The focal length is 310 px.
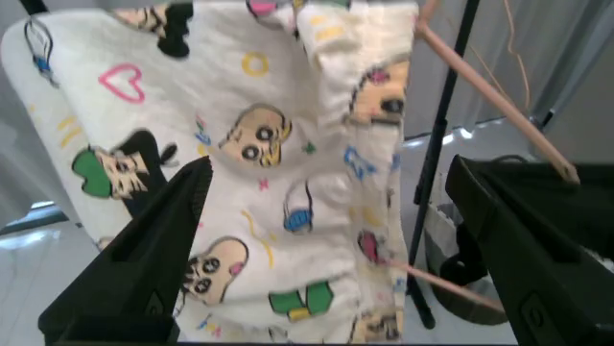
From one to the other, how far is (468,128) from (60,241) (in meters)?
2.272

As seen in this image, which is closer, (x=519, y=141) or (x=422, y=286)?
(x=422, y=286)

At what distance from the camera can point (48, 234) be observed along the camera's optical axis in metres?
1.513

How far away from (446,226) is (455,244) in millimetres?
54

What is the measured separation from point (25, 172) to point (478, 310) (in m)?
1.797

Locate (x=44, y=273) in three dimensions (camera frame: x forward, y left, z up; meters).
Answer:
(1.366, 1.155, -0.439)

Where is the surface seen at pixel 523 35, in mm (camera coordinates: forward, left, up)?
(1585, -1126, 717)

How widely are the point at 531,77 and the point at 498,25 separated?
19.85 inches

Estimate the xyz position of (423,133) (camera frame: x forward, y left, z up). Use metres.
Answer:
(1.857, -0.710, 0.246)

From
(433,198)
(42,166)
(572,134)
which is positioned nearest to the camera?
(433,198)

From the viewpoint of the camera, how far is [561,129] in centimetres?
154.9

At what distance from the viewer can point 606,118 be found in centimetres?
137.2

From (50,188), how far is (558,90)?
261.9cm

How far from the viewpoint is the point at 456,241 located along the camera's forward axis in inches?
33.75

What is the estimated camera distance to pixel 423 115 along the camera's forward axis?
5.807 feet

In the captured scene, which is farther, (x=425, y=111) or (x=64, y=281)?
(x=425, y=111)

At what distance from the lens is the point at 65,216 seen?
1.540m

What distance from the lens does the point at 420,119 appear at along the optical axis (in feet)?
5.846

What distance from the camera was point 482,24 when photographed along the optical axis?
4.806 ft

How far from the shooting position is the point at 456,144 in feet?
5.986

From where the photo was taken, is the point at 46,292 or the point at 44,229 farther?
the point at 44,229

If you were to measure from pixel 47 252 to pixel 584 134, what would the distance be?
2.597m

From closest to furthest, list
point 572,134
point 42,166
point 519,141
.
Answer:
1. point 42,166
2. point 572,134
3. point 519,141
